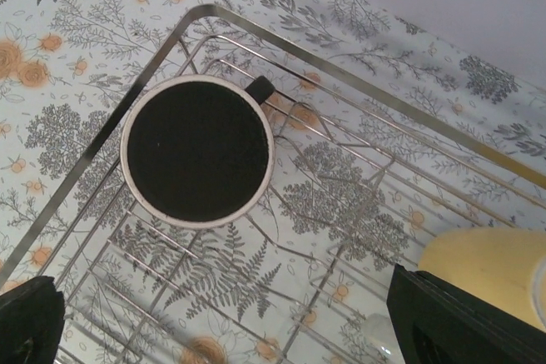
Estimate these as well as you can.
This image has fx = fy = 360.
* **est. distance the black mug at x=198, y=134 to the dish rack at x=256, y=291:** 18.4cm
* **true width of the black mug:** 8.0cm
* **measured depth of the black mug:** 19.1cm
